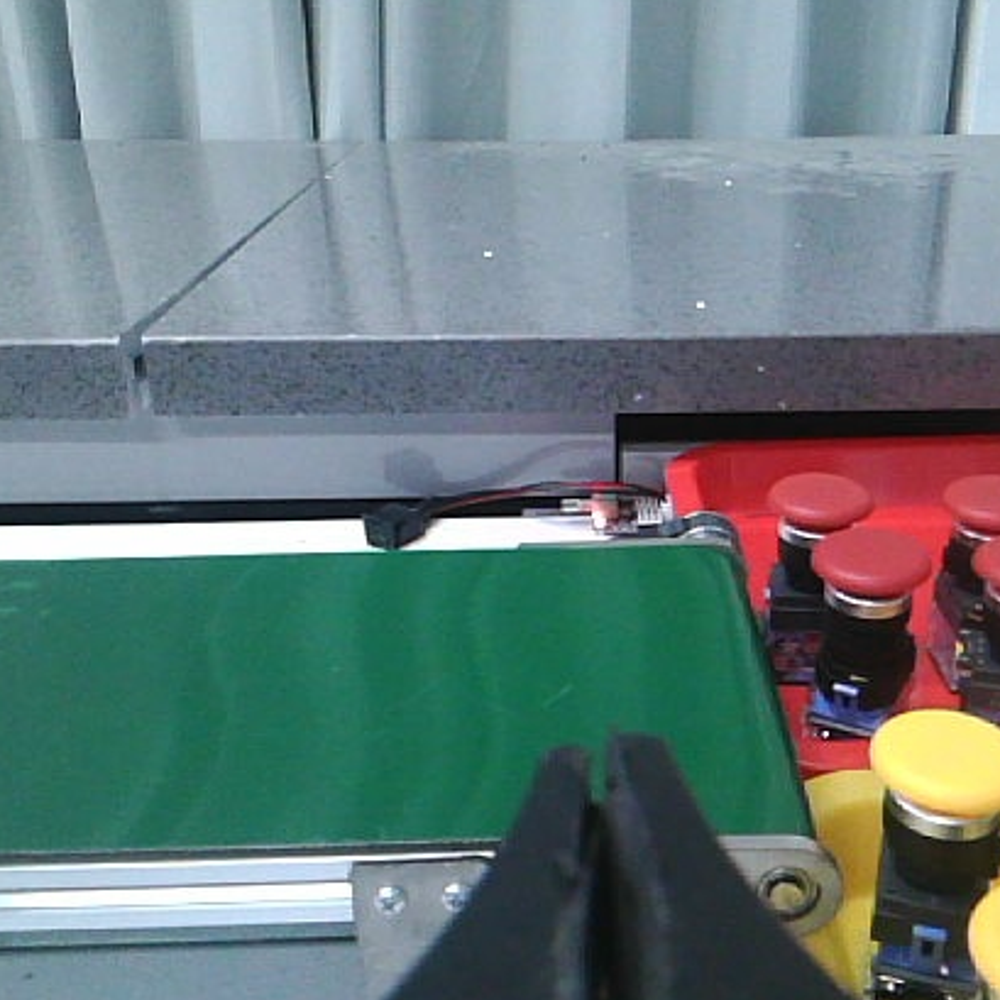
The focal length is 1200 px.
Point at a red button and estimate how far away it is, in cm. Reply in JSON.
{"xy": [869, 561], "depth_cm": 39.2}
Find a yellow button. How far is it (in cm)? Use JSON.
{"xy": [949, 761], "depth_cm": 29.6}
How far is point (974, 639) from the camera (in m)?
0.415
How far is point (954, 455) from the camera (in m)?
0.586
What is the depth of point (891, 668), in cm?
40.1
